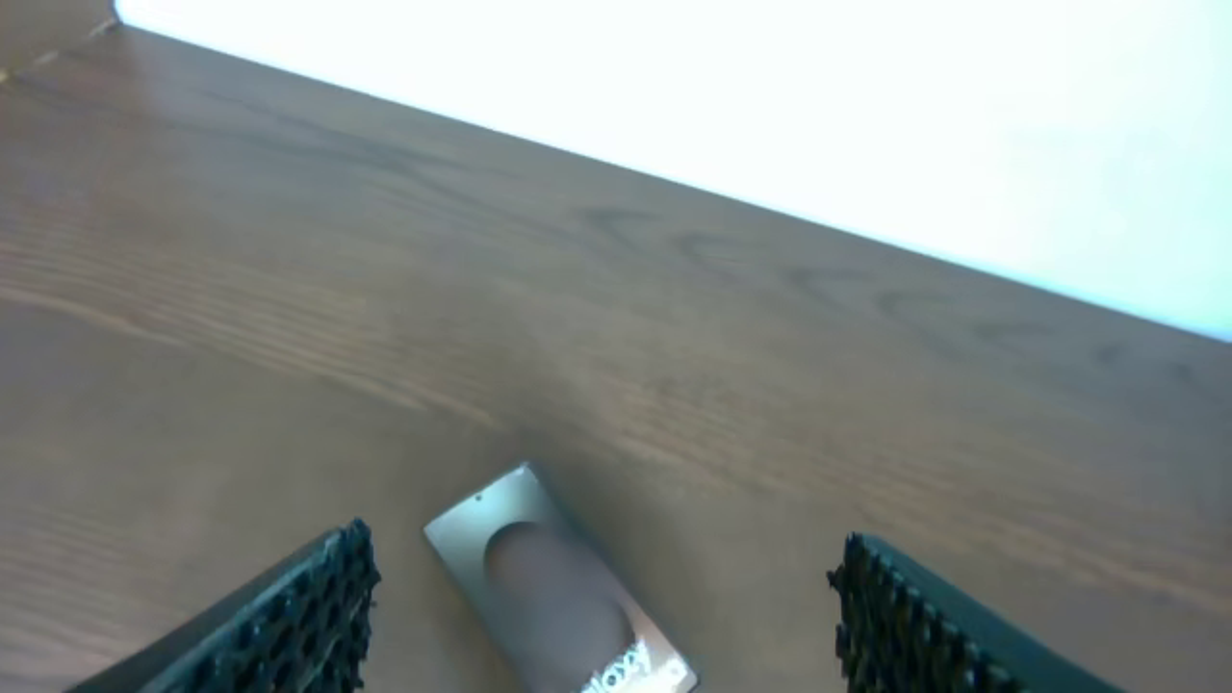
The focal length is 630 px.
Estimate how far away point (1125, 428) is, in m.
0.562
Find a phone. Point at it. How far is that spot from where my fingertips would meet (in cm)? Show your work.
Where the fingertips would meet: at (615, 569), depth ~ 9.5 cm
Phone: at (584, 643), depth ~ 33.5 cm
Forward = object depth - fingertip depth = 33.5 - 9.5 = 24.0 cm
Right of the fingertips ~ -1.9 cm
Down from the fingertips ~ 12.5 cm
Distance = sqrt(forward**2 + right**2 + down**2) = sqrt(24.0**2 + (-1.9)**2 + 12.5**2) = 27.1 cm
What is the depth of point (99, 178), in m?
0.478
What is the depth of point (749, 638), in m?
0.362
